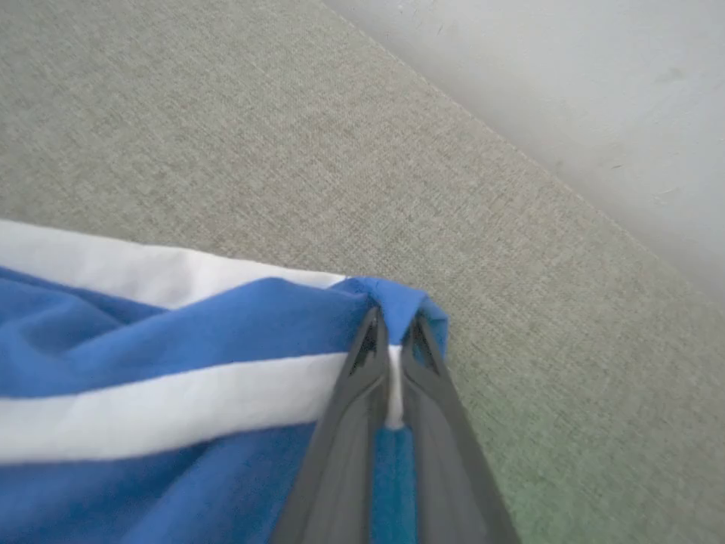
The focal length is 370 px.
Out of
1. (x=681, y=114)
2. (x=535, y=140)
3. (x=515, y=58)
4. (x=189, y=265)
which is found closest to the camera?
(x=189, y=265)

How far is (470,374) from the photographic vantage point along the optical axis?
115 mm

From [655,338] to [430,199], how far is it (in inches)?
3.84

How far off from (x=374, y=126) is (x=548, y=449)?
0.431 feet

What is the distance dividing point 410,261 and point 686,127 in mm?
156

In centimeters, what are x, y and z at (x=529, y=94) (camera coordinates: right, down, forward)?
(9.8, -10.5, 21.2)

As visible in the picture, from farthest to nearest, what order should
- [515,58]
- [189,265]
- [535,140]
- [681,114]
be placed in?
[535,140] > [515,58] > [681,114] > [189,265]

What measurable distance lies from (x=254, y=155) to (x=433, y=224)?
6.9 cm

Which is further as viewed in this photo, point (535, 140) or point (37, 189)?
point (535, 140)

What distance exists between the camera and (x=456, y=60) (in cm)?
23.2

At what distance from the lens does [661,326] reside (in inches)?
5.07

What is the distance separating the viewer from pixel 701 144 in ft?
0.534

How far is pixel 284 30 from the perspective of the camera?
0.554 feet

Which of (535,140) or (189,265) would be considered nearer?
(189,265)

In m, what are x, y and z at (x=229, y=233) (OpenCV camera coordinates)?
(-0.043, -0.012, 0.123)

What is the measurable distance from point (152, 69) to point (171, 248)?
0.079 meters

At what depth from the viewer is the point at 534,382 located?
11.6 cm

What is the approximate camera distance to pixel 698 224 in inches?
7.56

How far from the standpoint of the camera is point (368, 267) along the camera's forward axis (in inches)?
4.92

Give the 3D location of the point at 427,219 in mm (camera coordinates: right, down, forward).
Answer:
(24, -19, 136)

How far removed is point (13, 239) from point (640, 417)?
20.0cm

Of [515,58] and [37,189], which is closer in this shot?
[37,189]

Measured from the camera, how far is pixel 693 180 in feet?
0.581
